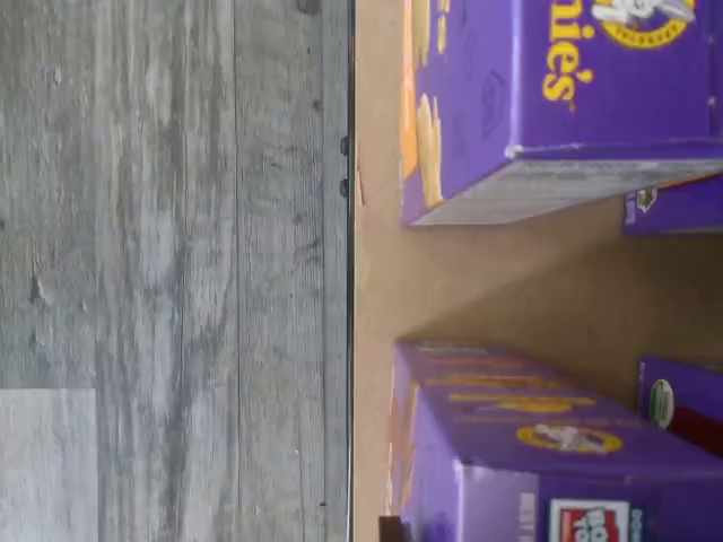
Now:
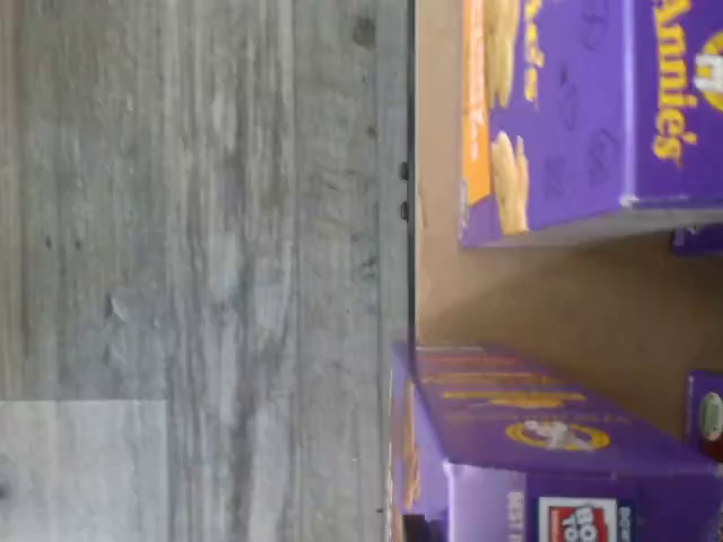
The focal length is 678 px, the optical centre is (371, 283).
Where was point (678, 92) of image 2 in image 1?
[573, 21]
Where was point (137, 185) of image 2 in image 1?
[65, 160]
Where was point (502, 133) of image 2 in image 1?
[423, 96]
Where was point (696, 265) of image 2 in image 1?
[648, 248]
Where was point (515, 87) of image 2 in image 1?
[431, 41]
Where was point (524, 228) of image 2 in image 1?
[440, 198]
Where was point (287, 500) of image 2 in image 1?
[225, 494]
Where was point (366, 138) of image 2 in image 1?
[310, 112]
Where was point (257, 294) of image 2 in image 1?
[193, 277]
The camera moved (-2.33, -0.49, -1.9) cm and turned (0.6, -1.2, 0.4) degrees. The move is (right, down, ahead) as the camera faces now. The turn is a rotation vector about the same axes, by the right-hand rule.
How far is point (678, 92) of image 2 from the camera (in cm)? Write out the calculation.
Match in image 1: (573, 21)
Lens distortion: small
With the camera's turn undone = (573, 21) rotated by (-0.6, 1.2, -0.4) degrees = (586, 26)
Shift in x = 586 - 678 = -92 px
Pixels from centre = 586 - 371 = 215 px
Depth = (focal length * move right - pixels from centre * move ahead) / shift = (678 * (-2.33) - 215 * (-1.9)) / (-92) = (-1579.74 - (-408.5)) / (-92) = -1171.24 / (-92) = 12.7 cm
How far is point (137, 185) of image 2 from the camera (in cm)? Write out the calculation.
Match in image 1: (65, 160)
Lens distortion: small
With the camera's turn undone = (65, 160) rotated by (-0.6, 1.2, -0.4) degrees = (82, 170)
Shift in x = 82 - 137 = -55 px
Pixels from centre = 82 - 371 = -289 px
Depth = (focal length * move right - pixels from centre * move ahead) / shift = (678 * (-2.33) - (-289) * (-1.9)) / (-55) = (-1579.74 - 549.1) / (-55) = -2128.84 / (-55) = 38.7 cm
